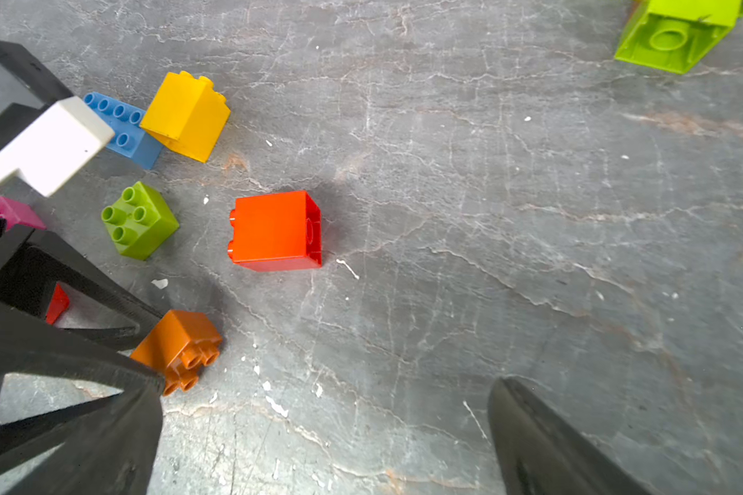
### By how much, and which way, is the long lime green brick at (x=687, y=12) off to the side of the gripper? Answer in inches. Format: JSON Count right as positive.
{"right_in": 6.4}

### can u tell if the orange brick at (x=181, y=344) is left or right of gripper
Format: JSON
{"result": "left"}

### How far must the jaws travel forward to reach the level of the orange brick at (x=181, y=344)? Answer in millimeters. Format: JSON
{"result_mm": 58}

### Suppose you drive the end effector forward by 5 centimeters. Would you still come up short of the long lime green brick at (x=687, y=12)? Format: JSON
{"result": true}

